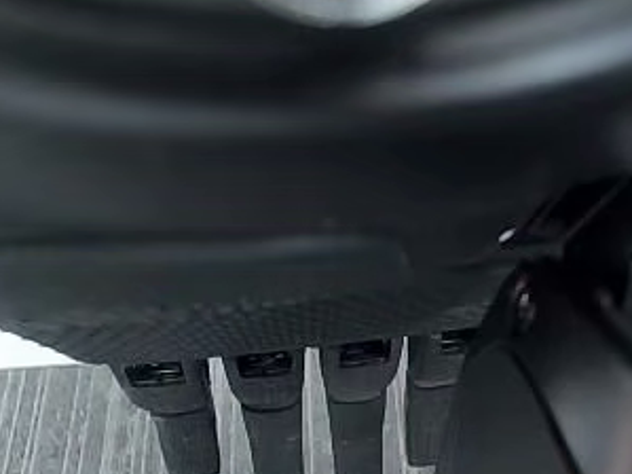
1. What depth does the camera see the spot at (383, 34) at? Answer in cm. Roughly is fine. Write numbers in words.
five centimetres
2. Work out how far the spot at (28, 436) is from the camera's viewpoint. Answer in cm. Roughly is fine. Write numbers in words.
sixty-six centimetres
3. depth from camera for the spot at (554, 466)
Answer in cm. Roughly is fine. Write numbers in words.
five centimetres
4. How far back from the lens is the spot at (273, 151)? Answer in cm. Roughly is fine. Write numbers in words.
five centimetres
5. How far do you reckon the spot at (170, 3) is from the spot at (28, 436)? Answer in cm. Roughly is fine. Write numbers in words.
seventy-one centimetres
6. What depth would a depth sensor at the camera report for the spot at (480, 411)? Answer in cm. Roughly is fine. Write numbers in words.
six centimetres
